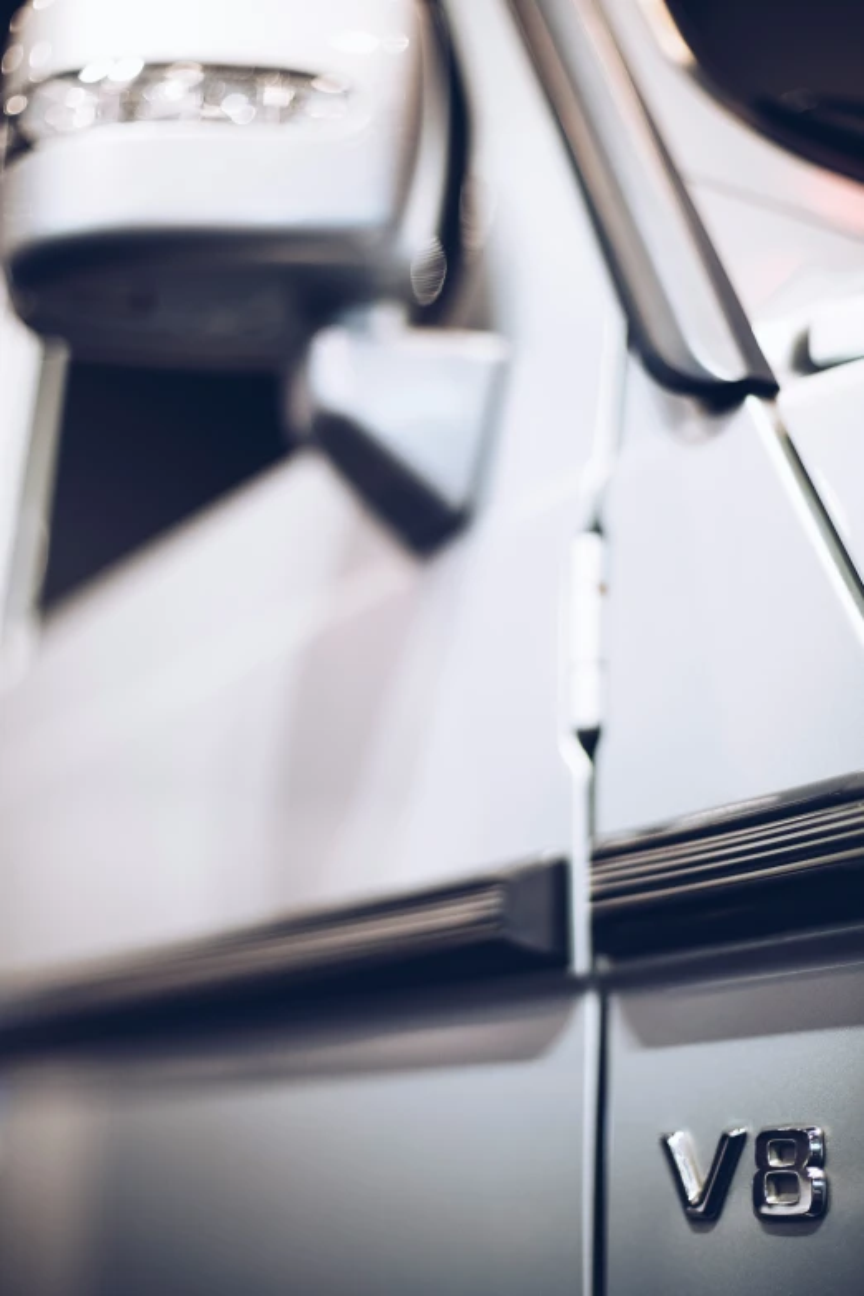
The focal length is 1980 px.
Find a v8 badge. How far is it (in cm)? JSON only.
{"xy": [772, 1179], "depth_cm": 84.6}
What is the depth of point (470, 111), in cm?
121.6
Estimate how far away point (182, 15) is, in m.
1.078
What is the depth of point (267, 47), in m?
1.071
